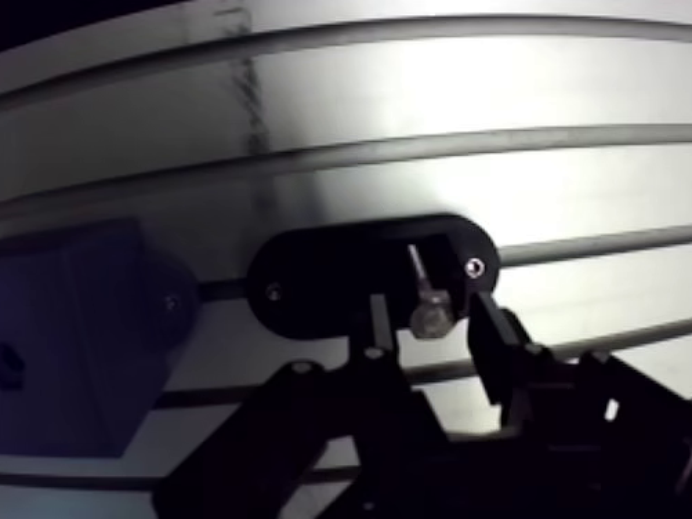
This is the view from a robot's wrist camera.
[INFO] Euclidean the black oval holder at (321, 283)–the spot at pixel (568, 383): 0.115 m
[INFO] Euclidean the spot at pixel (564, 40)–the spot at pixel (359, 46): 0.089 m
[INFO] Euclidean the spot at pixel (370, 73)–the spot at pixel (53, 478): 0.265 m
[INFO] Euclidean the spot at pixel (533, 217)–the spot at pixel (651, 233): 0.069 m
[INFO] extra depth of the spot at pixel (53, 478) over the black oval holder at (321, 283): 0.034 m
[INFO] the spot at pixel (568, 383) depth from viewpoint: 0.117 m
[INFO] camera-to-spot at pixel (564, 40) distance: 0.202 m
